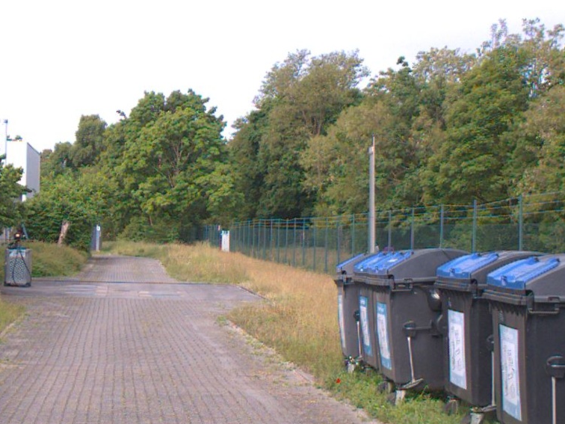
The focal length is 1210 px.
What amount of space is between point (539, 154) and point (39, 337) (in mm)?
42761

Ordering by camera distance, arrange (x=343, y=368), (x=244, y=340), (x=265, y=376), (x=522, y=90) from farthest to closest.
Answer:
(x=522, y=90) → (x=244, y=340) → (x=265, y=376) → (x=343, y=368)

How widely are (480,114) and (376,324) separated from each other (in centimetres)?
5139

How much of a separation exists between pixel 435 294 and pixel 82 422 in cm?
335

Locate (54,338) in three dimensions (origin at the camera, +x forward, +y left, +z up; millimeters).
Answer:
(19837, 3791, -2003)

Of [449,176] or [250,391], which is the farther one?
[449,176]

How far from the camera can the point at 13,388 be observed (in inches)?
500

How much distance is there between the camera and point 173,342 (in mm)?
19646

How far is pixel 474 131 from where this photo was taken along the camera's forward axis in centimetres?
6271

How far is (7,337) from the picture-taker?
19.5m

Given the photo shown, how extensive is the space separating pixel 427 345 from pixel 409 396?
18.8 inches

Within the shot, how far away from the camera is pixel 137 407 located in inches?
443

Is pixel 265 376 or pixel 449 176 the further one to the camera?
pixel 449 176

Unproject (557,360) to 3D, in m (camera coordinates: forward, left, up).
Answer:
(8.15, -1.79, -0.93)

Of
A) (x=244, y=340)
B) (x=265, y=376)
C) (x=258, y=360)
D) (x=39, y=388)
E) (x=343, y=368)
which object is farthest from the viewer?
(x=244, y=340)

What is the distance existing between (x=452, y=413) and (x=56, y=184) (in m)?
67.4

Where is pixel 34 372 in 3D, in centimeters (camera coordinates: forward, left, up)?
(1454, 303, -188)

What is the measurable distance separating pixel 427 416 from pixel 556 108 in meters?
48.5

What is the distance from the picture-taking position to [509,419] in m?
9.01

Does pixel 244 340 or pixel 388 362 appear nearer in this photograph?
pixel 388 362

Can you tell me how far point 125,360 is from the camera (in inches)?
658

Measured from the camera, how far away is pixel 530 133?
2332 inches

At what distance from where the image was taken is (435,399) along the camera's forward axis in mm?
10713
